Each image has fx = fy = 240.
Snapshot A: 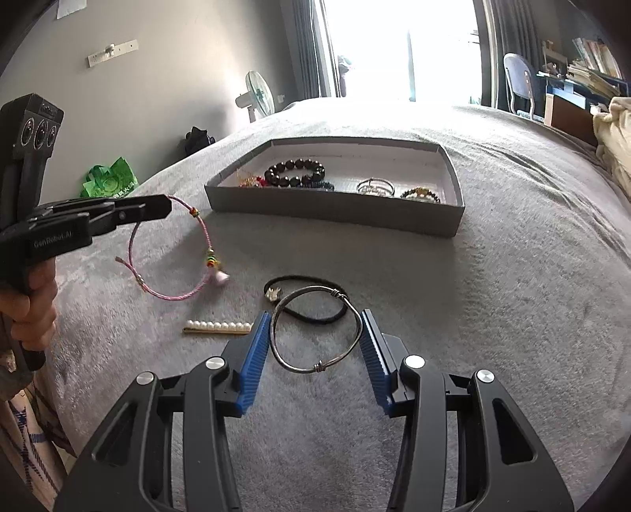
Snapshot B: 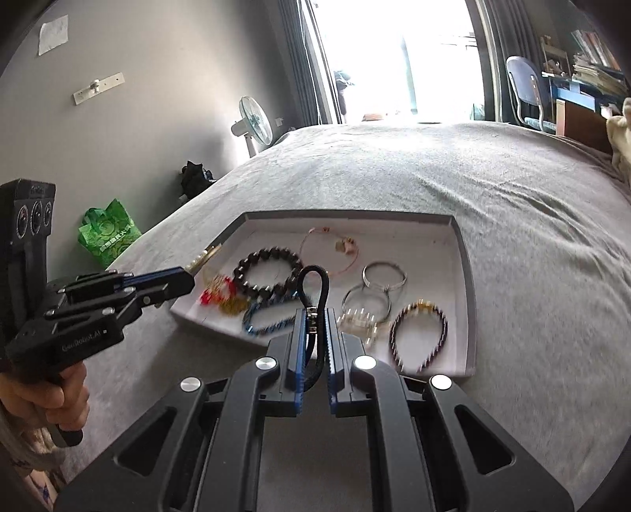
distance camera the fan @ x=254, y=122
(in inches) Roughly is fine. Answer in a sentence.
The fan @ x=254, y=122 is at a depth of 60 inches.
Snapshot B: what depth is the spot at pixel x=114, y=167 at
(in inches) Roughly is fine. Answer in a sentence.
Relative to the camera, the spot at pixel x=114, y=167 sits at a depth of 38 inches.
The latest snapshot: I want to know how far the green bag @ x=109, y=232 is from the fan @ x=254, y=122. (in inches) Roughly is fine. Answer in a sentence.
From the green bag @ x=109, y=232 to the fan @ x=254, y=122 it is 48 inches.
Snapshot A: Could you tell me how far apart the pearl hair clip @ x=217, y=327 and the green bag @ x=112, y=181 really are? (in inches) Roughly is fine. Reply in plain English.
Straight-line distance, the pearl hair clip @ x=217, y=327 to the green bag @ x=112, y=181: 53 inches.
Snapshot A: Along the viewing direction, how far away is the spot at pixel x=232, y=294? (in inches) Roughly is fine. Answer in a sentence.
From where the picture was taken, the spot at pixel x=232, y=294 is about 7 inches away.
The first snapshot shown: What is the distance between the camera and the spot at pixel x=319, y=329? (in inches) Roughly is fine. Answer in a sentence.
The range from the camera to the spot at pixel x=319, y=329 is 6 inches.
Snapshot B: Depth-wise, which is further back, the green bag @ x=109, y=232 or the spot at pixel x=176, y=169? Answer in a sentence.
Given the green bag @ x=109, y=232 and the spot at pixel x=176, y=169, the farther one from the lens is the spot at pixel x=176, y=169.
